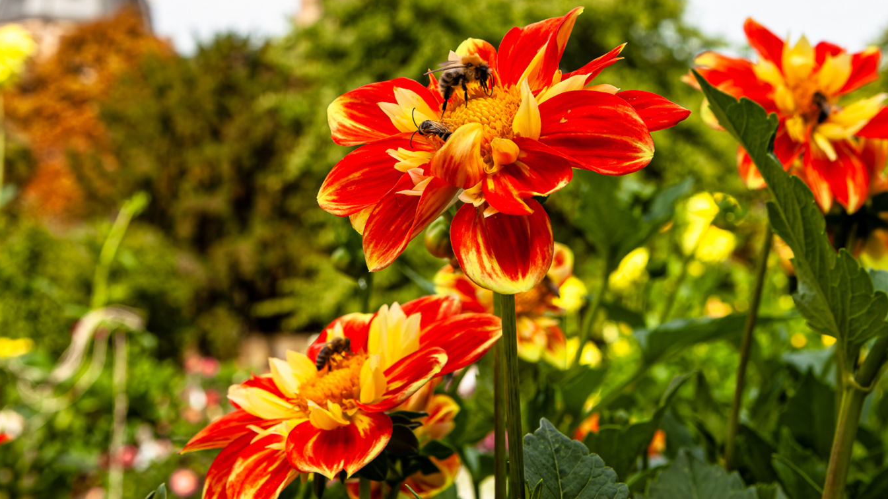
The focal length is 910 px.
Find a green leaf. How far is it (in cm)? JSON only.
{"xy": [804, 233], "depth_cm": 23.5}
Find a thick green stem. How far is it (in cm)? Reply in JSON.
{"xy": [747, 349], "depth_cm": 32.2}
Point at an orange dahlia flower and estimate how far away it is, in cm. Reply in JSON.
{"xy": [484, 150], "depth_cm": 23.9}
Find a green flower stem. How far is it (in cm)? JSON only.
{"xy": [883, 349], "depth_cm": 23.7}
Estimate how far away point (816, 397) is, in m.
0.374
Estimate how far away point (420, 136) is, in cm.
24.9
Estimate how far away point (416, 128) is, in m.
0.255
